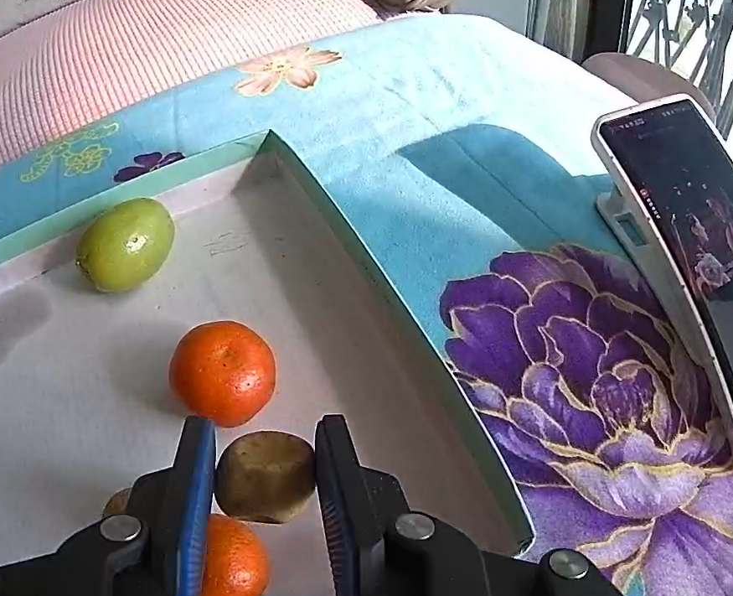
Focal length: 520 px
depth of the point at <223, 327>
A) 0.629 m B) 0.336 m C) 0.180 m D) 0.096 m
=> C
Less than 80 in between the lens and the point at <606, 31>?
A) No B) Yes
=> B
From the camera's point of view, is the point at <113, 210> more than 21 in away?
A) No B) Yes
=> A
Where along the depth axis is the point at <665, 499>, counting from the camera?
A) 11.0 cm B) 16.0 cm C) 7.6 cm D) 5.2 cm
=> B
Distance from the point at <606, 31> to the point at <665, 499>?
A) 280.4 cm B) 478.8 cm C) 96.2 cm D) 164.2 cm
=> C
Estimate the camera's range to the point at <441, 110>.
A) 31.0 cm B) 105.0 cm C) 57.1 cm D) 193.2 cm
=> A
